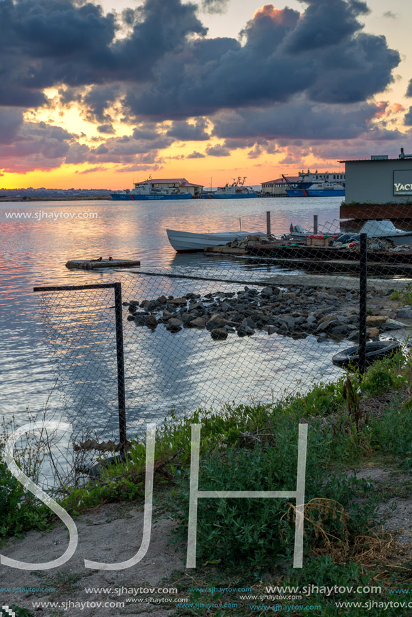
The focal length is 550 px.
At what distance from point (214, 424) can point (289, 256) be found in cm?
2724

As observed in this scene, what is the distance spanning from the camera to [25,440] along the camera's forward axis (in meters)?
8.58

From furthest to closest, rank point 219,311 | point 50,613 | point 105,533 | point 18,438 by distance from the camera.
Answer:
point 219,311
point 18,438
point 105,533
point 50,613

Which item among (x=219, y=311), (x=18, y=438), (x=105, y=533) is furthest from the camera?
(x=219, y=311)

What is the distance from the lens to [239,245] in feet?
128

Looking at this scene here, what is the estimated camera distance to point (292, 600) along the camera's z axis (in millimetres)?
3197

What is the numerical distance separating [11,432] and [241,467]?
5965mm

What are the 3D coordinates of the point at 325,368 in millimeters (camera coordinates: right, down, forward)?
(2679, 1351, 12250)

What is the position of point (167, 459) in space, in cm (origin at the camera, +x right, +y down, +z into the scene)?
(-37, 146, 528)

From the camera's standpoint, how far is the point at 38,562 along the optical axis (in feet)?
13.1

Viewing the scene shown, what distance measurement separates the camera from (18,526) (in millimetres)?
4548

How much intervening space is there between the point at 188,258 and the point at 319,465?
35430 mm

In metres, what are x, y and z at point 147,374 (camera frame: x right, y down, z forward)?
(-1.35, 1.53, 12.75)

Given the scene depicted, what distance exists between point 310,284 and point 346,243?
29.0ft

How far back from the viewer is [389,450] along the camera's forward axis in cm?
523

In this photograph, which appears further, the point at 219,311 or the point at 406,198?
the point at 406,198

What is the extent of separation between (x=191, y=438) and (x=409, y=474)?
204 centimetres

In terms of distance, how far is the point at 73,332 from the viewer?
17.1 m

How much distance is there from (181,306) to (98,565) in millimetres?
16897

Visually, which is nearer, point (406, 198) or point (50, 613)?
point (50, 613)

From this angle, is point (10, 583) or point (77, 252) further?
point (77, 252)

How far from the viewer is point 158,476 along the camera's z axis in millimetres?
5201

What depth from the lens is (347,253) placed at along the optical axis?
95.1 feet
